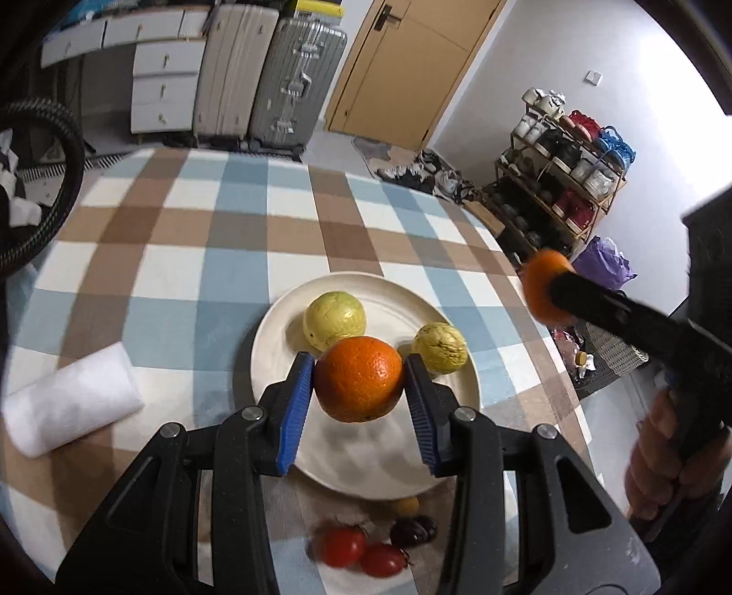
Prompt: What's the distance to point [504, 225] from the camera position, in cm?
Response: 139.5 cm

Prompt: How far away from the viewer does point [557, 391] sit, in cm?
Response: 31.5 cm

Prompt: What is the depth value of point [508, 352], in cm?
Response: 32.7 cm

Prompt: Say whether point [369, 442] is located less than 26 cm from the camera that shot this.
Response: Yes

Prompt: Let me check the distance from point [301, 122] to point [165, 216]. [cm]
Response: 126.2 cm

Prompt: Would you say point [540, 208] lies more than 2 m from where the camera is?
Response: No

